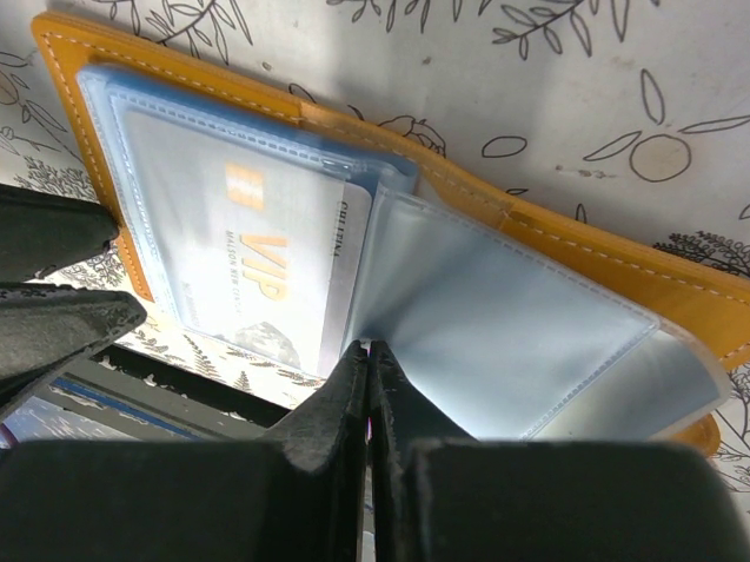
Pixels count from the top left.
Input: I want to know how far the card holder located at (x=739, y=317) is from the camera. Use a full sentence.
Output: By my estimate, the card holder located at (x=739, y=317) is 9.8 cm from the camera.
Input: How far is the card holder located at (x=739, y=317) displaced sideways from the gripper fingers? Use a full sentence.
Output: The left-right offset of the card holder located at (x=739, y=317) with respect to the end effector is 7.2 cm to the right.
